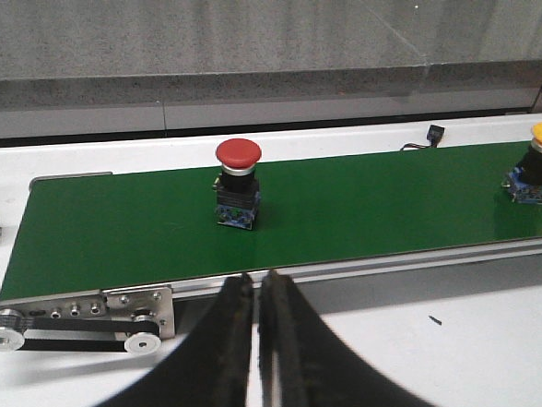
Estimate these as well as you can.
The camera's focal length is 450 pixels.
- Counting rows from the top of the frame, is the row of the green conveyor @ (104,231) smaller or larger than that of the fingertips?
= smaller
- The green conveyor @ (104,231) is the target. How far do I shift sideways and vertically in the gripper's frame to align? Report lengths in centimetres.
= left by 13.1 / down by 9.3
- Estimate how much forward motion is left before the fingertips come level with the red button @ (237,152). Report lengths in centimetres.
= 27.7
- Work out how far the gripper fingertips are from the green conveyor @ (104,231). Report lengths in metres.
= 0.317
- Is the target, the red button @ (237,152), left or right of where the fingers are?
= left
